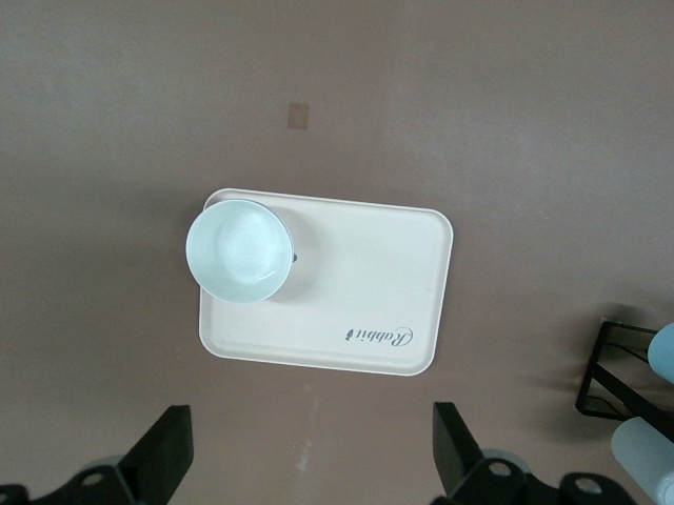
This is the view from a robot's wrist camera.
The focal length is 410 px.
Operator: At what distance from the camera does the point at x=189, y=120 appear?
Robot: around 0.481 metres
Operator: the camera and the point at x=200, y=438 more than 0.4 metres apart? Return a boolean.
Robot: true
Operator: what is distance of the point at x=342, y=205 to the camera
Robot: around 0.500 metres
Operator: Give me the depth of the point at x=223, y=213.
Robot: around 0.462 metres
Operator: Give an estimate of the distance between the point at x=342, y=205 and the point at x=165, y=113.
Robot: around 0.236 metres
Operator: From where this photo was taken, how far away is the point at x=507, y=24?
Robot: around 0.455 metres
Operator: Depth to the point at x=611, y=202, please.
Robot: around 0.496 metres
